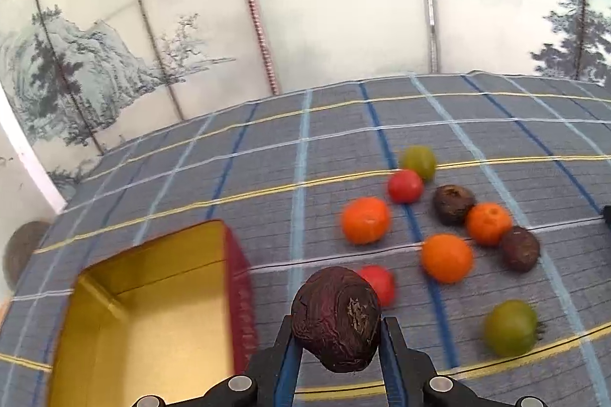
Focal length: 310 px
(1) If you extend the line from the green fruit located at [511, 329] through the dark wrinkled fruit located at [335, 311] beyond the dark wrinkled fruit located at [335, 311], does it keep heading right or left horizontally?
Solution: left
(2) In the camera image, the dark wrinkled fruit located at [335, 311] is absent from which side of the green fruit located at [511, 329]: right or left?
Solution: right
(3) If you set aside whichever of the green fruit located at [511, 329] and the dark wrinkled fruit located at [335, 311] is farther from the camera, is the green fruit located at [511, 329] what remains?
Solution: no
